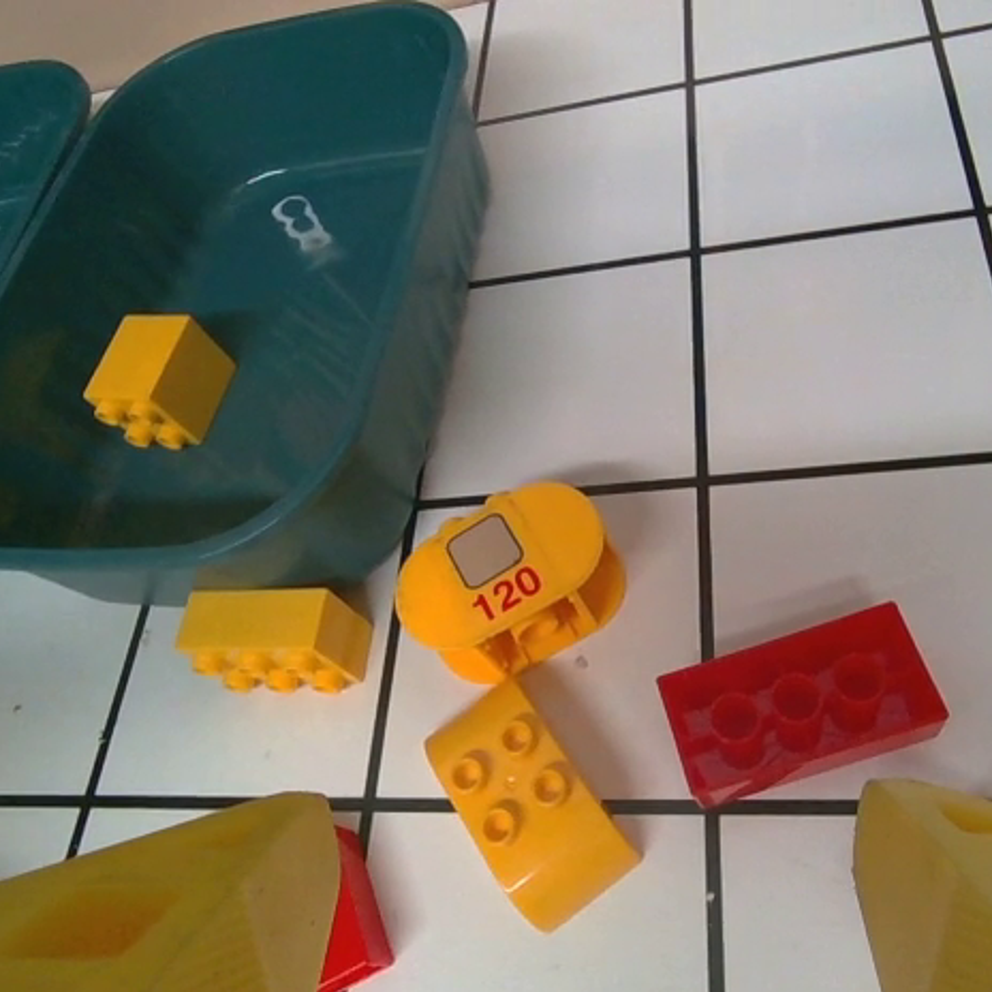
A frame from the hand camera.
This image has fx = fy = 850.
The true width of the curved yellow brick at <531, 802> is 3 cm.
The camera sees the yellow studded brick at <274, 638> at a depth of 24 cm.
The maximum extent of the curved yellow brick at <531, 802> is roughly 6 cm.
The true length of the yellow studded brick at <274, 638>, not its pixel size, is 6 cm.
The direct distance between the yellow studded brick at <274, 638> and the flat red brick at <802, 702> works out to 15 cm.
